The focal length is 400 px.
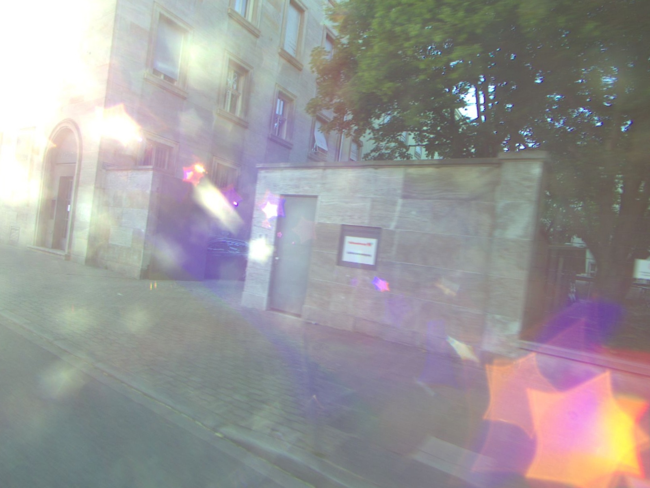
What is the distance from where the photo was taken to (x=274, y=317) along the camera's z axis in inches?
319

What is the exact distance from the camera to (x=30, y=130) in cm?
1523

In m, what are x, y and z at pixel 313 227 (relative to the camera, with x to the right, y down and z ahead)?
(-0.25, -0.32, 8.32)

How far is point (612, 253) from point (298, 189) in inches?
220

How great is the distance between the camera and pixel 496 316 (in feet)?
19.8

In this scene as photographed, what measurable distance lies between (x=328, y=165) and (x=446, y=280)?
3.16 m

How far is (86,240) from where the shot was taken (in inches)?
486

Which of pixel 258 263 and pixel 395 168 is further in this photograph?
pixel 258 263

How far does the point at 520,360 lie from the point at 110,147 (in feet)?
41.9

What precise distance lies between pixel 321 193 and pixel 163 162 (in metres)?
11.7

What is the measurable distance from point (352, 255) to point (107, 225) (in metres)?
8.77

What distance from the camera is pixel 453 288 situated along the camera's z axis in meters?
6.66

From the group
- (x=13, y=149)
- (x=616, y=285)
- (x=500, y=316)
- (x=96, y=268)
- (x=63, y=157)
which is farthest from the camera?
(x=13, y=149)

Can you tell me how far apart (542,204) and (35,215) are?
16.4 m

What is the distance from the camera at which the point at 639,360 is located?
224 inches

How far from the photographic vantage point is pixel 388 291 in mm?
7213

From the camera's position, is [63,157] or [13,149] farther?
[13,149]

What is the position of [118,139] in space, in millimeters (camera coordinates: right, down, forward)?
(-6761, -3283, 12900)

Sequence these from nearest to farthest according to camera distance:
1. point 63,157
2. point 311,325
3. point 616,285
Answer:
point 616,285, point 311,325, point 63,157

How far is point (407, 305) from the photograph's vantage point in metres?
7.01

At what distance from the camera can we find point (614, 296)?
21.2ft

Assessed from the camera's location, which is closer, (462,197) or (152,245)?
(462,197)

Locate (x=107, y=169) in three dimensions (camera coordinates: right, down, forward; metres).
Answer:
(-6.91, -2.28, 12.52)
